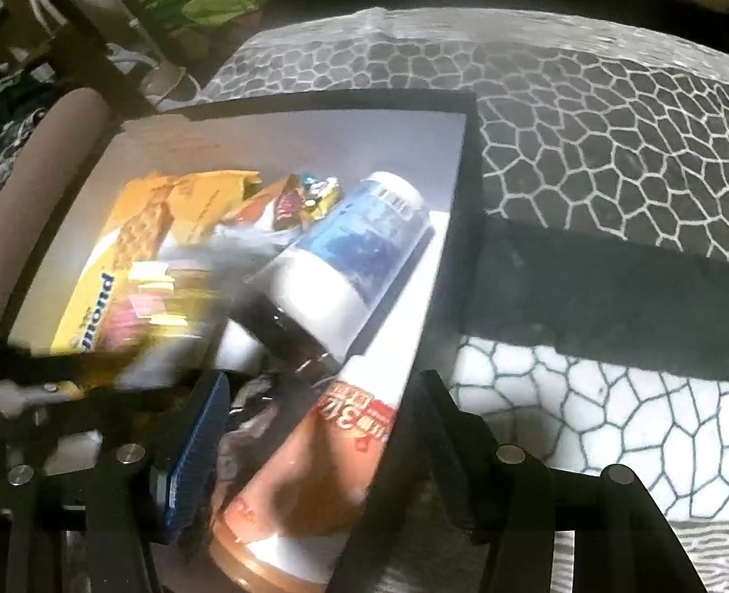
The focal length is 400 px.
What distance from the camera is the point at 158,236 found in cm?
27.6

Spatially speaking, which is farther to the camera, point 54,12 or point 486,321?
point 54,12

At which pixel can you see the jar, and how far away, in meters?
[309, 489], 0.175 meters

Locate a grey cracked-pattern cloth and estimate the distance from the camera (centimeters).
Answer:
[651,166], 26.0 centimeters

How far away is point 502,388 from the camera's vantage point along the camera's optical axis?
236mm

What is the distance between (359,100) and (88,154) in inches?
32.04

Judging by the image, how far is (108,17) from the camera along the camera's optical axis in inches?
36.99

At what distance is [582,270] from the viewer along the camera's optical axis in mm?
250

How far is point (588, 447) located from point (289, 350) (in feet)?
0.627

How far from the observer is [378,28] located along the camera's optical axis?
1.361 ft

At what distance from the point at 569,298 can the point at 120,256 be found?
1.122 feet

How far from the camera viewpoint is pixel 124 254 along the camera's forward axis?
0.281 metres

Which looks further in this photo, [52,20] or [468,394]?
[52,20]

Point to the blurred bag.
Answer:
[160,322]

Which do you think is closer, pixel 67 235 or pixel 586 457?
pixel 586 457

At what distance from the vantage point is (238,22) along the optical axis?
3.494 ft

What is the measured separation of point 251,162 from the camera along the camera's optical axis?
0.301 meters

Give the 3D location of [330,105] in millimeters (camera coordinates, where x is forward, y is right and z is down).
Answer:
(222, -19, -116)

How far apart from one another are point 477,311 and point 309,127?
16.6cm

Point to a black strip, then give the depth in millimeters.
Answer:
[651,296], 227 millimeters

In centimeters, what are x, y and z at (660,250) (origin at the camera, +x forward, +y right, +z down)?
(23.5, 22.3, -2.9)
